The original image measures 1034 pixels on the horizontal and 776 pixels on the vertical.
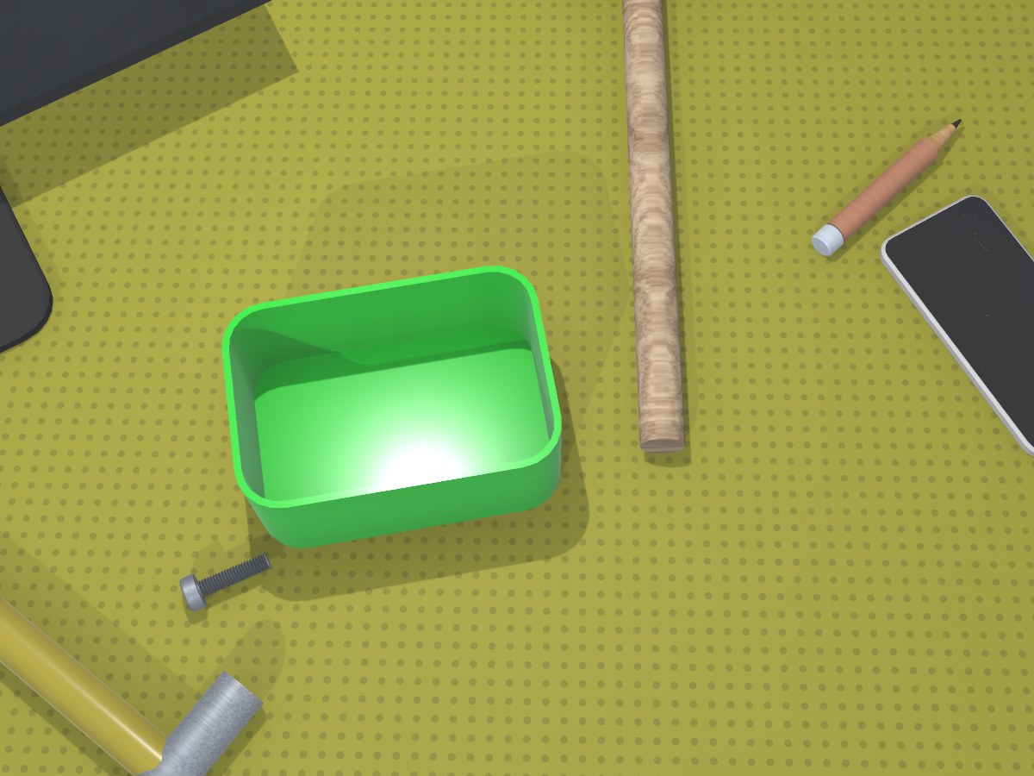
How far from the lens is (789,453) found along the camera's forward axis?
31.20 inches

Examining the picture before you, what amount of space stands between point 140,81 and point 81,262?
0.425 ft

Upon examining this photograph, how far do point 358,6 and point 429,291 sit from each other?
248mm

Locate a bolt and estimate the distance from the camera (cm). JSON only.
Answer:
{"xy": [220, 581], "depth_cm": 75.8}

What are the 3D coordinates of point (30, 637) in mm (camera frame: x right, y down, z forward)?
(-252, 129, 738)

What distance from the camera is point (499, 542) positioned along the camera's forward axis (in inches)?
30.56

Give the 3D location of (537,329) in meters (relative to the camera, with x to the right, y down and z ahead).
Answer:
(0.011, -0.030, 0.745)

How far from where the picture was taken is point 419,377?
0.811 meters

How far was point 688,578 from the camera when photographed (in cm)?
76.6

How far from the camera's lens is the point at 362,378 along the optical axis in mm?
812

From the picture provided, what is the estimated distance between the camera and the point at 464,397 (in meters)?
0.806

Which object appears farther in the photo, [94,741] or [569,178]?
[569,178]

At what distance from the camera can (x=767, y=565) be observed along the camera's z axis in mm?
768

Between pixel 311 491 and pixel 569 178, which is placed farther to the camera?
pixel 569 178

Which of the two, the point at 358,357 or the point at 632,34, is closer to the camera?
the point at 358,357

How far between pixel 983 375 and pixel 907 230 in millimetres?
98

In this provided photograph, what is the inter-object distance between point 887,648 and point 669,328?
208 millimetres

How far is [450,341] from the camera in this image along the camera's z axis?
2.688 feet
